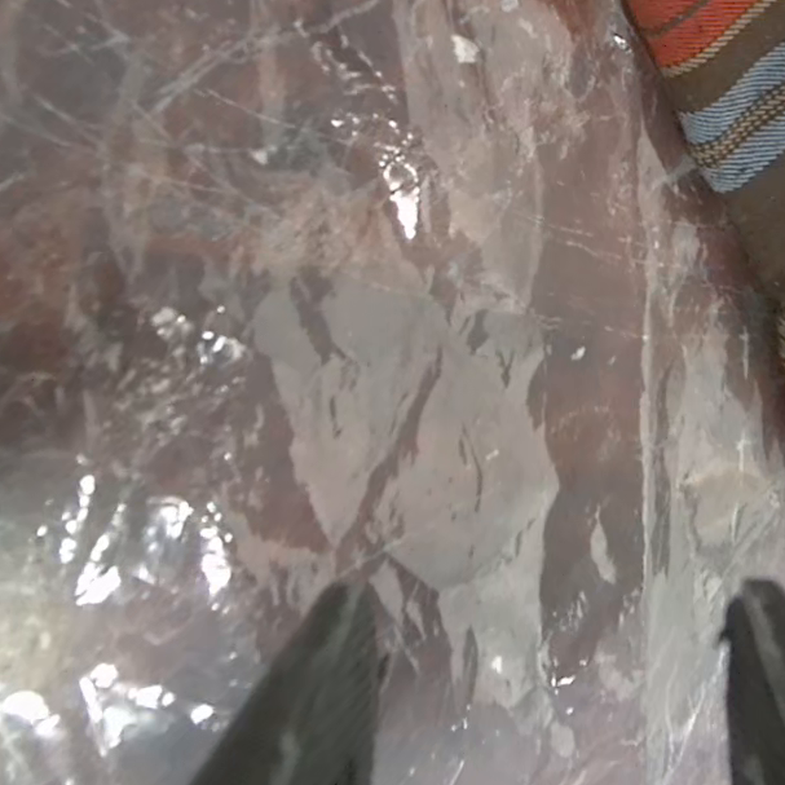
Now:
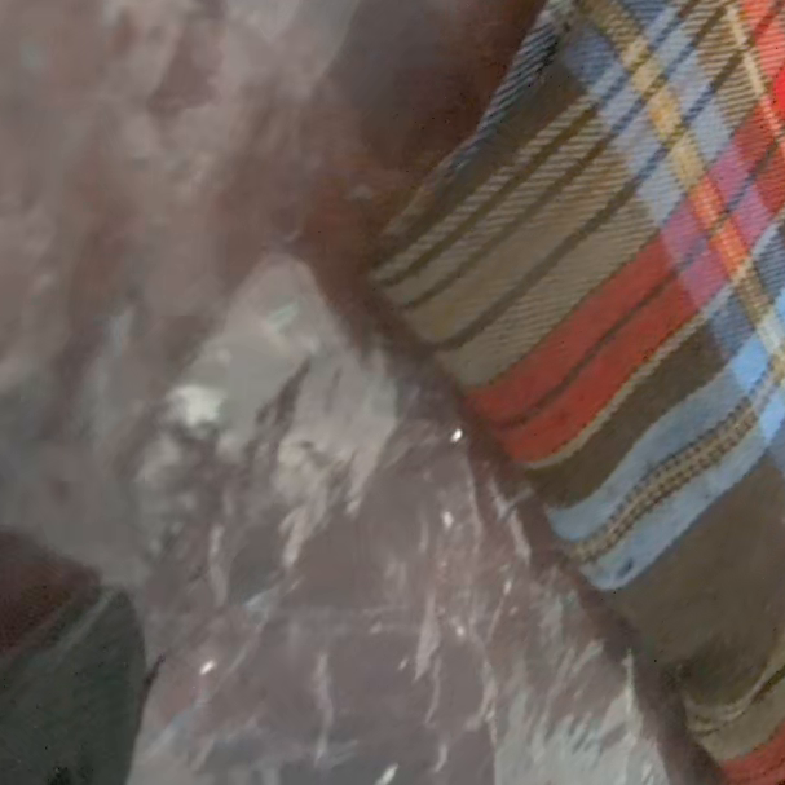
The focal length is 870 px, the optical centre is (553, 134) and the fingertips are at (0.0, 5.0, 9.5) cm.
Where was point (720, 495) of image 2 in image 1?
out of view
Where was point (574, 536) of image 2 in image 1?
[702, 139]
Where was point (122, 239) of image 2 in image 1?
out of view
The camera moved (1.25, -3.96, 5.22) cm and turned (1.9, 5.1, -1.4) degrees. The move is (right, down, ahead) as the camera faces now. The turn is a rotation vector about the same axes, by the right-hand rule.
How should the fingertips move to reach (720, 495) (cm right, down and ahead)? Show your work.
In image 1: out of view, so can't triangulate
Depth by eye ≈ 15.1 cm
Right of the camera ≈ 2.9 cm
Down from the camera ≈ 5.9 cm
Offset = (right, down, depth) − fingertips = (2.9, 5.9, 15.1) − (0.0, 5.0, 9.5) = (2.9, 0.9, 5.6) cm
Would the fingertips close on that exact spot? no
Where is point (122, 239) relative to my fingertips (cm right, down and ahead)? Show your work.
In image 1: out of view, so can't triangulate
Depth by eye ≈ 9.6 cm
Right of the camera = (x − centre x) × depth ÷ focal length = (122 − 553) × 9.6 ÷ 870 = -4.8 cm
Down from the camera = (y − centre y) × depth ÷ focal length = (239 − 134) × 9.6 ÷ 870 = 1.2 cm
Offset = (right, down, depth) − fingertips = (-4.8, 1.2, 9.6) − (0.0, 5.0, 9.5) = (-4.8, -3.8, 0.1) cm
Would the fingertips close on that exact spot? no
